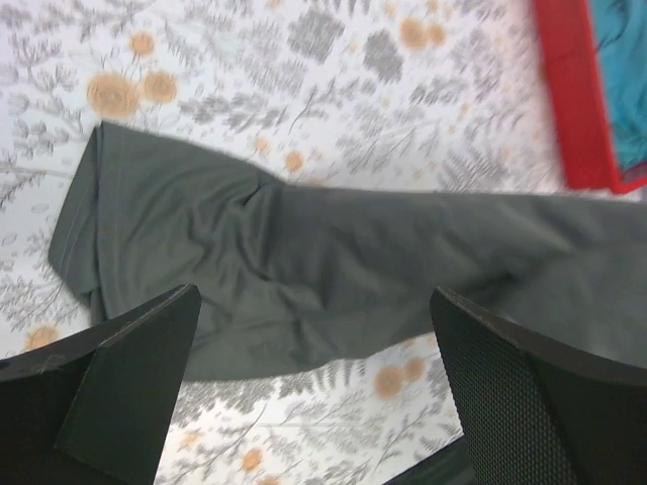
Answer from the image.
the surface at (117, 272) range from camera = 0.33 metres.
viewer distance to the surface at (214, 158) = 0.38 metres.
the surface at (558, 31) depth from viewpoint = 0.57 metres.
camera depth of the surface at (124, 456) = 0.09 metres.
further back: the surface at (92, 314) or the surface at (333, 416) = The surface at (333, 416).
